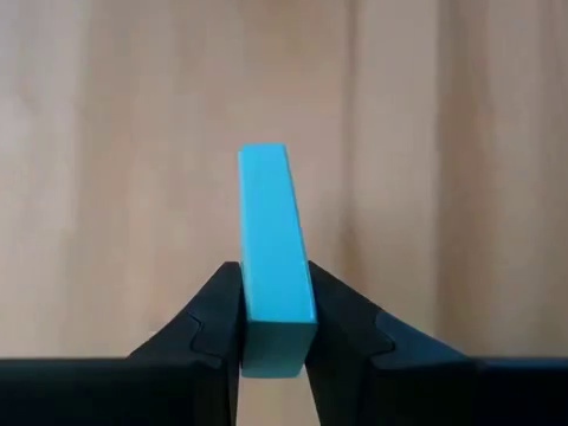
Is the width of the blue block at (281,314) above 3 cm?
Nope

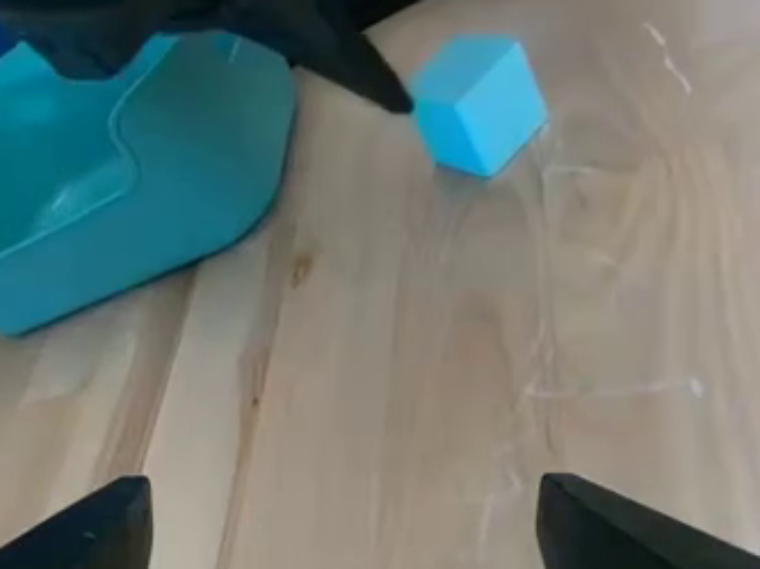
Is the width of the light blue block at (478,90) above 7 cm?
Nope

